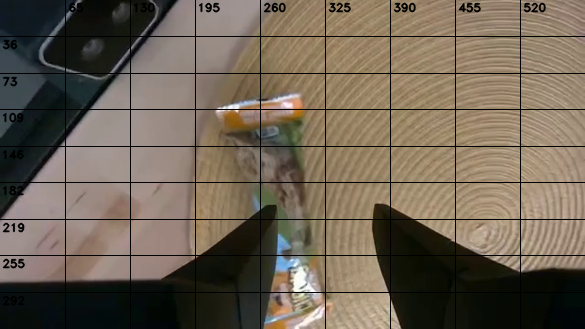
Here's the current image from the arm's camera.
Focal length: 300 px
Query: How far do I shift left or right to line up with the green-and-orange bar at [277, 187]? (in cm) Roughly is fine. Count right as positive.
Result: -2
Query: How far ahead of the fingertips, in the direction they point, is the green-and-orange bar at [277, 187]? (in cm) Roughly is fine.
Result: 4
